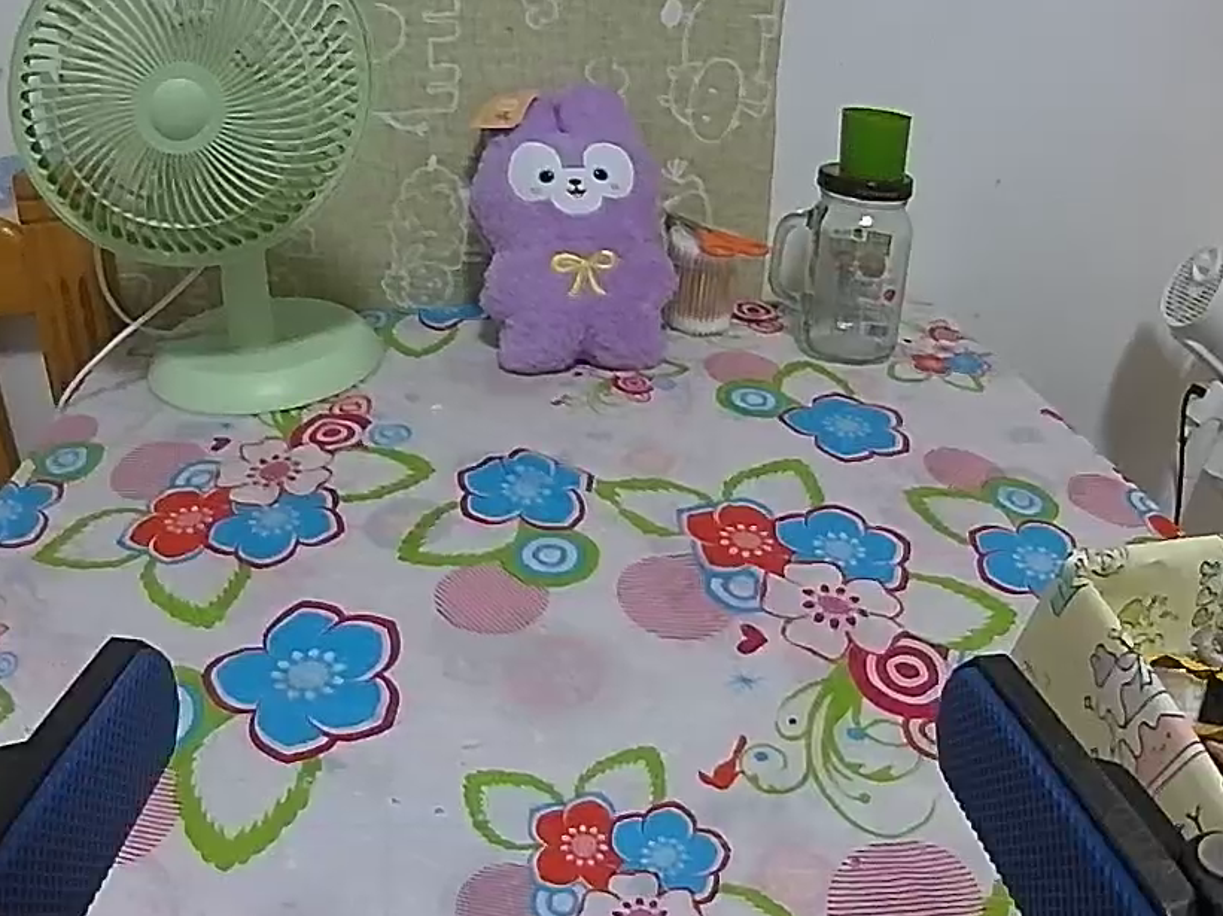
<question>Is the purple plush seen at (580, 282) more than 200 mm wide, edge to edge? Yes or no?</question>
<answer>no</answer>
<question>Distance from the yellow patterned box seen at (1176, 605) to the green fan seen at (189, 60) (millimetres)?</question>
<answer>around 531 mm</answer>
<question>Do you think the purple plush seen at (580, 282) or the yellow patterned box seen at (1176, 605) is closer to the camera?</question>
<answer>the yellow patterned box</answer>
